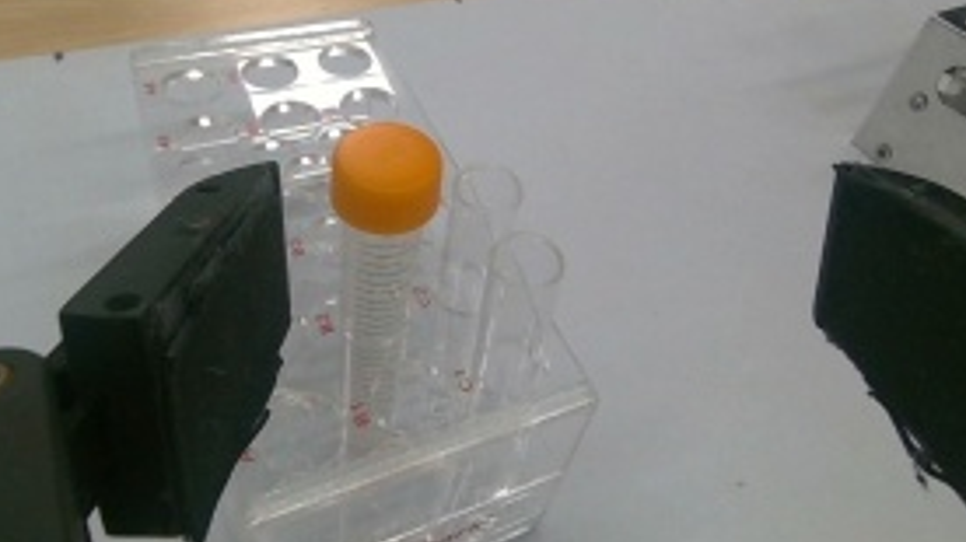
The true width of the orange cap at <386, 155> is 2 cm.
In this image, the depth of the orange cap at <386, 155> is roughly 14 cm.
